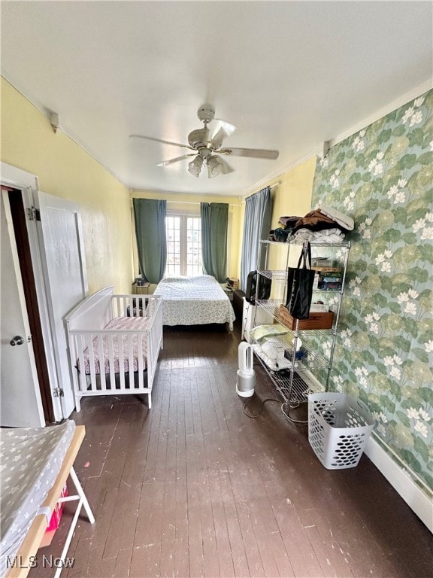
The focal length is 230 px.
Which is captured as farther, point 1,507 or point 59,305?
point 59,305

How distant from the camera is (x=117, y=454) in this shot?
1.67 meters

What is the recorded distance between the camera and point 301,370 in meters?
2.56

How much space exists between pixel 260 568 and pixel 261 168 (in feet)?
11.6

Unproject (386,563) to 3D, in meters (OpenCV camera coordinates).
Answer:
(0.85, 1.38, 1.15)

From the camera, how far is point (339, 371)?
203 centimetres

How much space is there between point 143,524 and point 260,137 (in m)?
2.90

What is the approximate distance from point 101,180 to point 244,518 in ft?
11.9

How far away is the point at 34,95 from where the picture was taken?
1.51m

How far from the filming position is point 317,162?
90.7 inches

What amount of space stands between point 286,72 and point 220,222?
3.93m

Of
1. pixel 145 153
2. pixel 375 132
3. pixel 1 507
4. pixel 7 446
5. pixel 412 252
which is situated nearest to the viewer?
pixel 1 507

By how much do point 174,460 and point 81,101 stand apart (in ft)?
8.55

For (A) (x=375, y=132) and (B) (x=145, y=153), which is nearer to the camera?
(A) (x=375, y=132)

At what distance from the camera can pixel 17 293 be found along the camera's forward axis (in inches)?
61.9

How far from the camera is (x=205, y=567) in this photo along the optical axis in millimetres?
1107

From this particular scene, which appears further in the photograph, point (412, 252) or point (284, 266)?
point (284, 266)

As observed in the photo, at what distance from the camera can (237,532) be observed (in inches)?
49.2

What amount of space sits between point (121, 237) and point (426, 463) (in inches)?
176

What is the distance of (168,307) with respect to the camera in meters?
3.67

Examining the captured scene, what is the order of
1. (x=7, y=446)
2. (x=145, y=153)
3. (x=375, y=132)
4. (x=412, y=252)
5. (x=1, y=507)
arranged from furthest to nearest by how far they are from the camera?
(x=145, y=153) → (x=375, y=132) → (x=412, y=252) → (x=7, y=446) → (x=1, y=507)

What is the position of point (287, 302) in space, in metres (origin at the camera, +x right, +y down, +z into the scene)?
(0.62, 0.12, 2.02)

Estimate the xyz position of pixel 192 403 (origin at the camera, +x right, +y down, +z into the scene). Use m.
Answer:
(-0.23, 1.10, 2.20)
